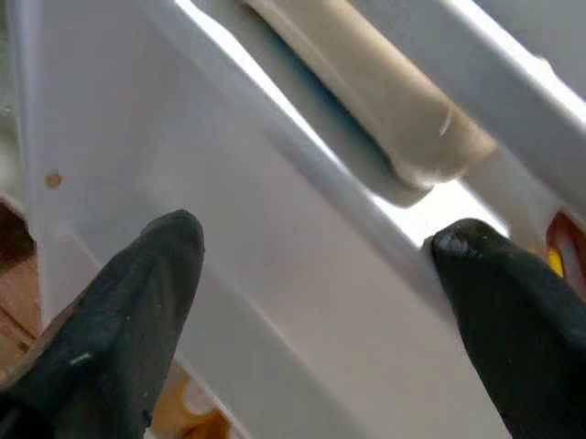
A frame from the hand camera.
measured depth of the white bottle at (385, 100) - 0.09 m
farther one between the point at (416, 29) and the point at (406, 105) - the point at (406, 105)
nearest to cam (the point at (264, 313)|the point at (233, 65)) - the point at (233, 65)
